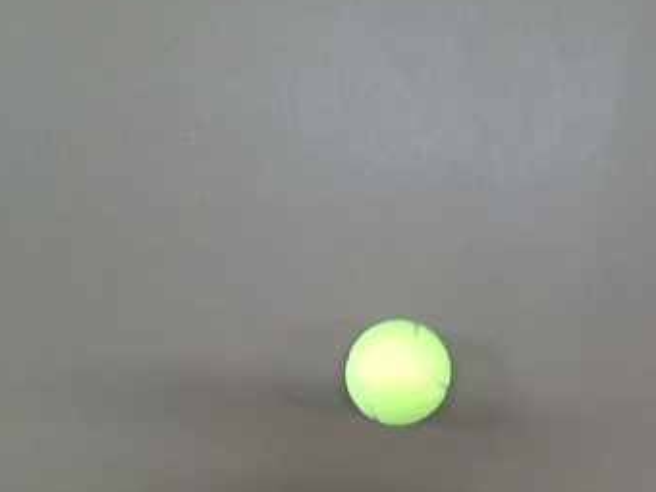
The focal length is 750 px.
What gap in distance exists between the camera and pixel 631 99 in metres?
0.478

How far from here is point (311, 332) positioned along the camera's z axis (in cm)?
50.2

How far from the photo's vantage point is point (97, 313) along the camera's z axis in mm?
516

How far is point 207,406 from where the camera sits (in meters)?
0.510

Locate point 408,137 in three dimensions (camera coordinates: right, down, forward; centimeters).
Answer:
(5.3, -6.9, 49.3)

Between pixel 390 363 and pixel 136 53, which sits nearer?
pixel 390 363

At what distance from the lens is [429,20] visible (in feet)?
1.609

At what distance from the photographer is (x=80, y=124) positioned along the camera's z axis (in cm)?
51.5

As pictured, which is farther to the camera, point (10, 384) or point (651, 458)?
point (10, 384)

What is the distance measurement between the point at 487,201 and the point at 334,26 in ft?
0.489

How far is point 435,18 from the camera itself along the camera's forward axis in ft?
1.608

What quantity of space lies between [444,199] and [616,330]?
145 millimetres

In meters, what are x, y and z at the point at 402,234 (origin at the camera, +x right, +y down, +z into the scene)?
(0.050, -0.007, 0.495)

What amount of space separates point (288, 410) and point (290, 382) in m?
0.019

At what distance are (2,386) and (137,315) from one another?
0.350 ft

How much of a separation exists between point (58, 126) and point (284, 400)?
233 millimetres

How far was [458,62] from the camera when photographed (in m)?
0.489

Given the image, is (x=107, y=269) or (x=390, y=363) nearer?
(x=390, y=363)

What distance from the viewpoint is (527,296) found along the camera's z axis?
1.599ft

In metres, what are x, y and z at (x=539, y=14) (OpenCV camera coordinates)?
(0.136, -0.148, 0.483)

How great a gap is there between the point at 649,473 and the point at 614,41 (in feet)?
0.947
